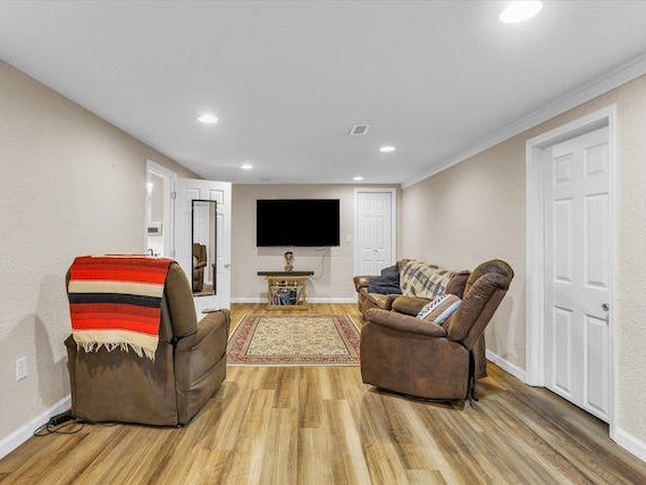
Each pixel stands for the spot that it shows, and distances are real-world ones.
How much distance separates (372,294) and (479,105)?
292 cm

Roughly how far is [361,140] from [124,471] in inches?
132

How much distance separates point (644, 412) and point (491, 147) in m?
2.58

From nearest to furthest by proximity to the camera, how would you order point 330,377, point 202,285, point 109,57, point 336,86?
point 109,57 → point 336,86 → point 330,377 → point 202,285

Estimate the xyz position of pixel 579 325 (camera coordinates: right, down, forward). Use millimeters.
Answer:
(1916, 620, 2686)

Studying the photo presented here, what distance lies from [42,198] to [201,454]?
1965 mm

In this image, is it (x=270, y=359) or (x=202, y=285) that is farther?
(x=202, y=285)

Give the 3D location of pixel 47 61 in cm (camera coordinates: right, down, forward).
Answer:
(-164, -107, 207)

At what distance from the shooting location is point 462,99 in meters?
2.69

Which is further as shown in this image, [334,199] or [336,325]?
[334,199]

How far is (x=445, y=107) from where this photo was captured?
9.38 ft

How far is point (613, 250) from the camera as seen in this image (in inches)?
89.6

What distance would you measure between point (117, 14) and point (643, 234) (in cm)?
303

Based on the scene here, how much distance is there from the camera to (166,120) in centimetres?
313

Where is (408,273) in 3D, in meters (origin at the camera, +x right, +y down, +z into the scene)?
(1.22, 0.44, 5.12)

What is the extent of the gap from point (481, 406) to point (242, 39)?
9.67 ft

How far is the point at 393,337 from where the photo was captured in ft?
9.15

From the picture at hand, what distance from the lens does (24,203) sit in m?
2.19

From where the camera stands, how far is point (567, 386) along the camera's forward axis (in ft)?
9.22

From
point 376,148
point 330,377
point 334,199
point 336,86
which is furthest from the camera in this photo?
point 334,199

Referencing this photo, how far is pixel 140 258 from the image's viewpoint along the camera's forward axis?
2.15 metres

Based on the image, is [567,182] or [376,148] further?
[376,148]

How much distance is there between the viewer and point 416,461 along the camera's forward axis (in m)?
2.01
